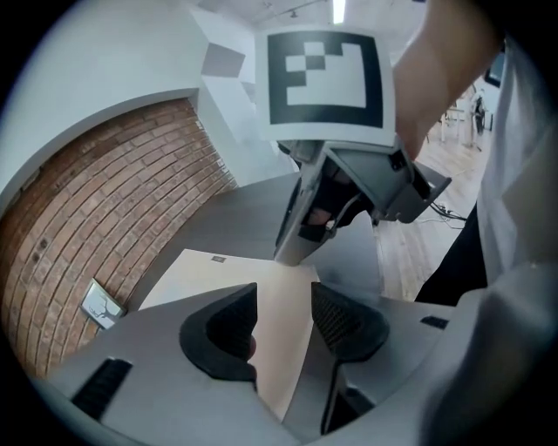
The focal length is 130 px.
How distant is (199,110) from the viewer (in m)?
0.608

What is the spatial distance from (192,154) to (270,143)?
0.603 m

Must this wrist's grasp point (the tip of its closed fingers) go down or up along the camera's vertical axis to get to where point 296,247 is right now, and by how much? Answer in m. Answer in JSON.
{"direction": "up", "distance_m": 0.027}

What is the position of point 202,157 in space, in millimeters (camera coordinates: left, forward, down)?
(500, 710, -412)

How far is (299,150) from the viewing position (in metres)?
0.090

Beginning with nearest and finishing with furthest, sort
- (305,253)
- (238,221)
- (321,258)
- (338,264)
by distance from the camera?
(305,253) → (338,264) → (321,258) → (238,221)

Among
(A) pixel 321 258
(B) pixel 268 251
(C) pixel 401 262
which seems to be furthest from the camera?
(C) pixel 401 262

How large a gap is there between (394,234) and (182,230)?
128.1 centimetres

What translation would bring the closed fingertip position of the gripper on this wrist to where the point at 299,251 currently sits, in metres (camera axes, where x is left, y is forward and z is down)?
(-0.010, 0.022, -0.023)

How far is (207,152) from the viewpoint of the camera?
2.428ft

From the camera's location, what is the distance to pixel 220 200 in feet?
2.070

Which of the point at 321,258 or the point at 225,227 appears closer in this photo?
the point at 321,258

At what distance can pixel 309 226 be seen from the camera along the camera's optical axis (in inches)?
4.44

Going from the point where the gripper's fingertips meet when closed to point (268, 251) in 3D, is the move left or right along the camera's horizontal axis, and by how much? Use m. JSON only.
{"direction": "left", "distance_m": 0.033}

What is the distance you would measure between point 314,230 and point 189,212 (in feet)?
2.500

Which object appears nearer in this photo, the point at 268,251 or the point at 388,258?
the point at 268,251

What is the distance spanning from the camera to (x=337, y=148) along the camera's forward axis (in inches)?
2.51

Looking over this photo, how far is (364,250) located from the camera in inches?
6.99

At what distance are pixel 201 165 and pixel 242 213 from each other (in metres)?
0.575

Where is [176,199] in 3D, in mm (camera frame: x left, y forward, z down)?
(555, 581, -117)

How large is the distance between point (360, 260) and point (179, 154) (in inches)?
35.84

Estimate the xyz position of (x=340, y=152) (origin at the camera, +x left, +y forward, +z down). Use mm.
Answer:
(-33, 65, -39)

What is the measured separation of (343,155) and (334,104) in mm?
28

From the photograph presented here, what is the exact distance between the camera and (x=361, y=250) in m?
0.180

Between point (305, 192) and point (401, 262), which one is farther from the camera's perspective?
point (401, 262)

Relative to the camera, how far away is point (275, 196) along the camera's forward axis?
0.417 m

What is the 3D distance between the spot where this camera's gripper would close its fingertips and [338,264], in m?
0.105
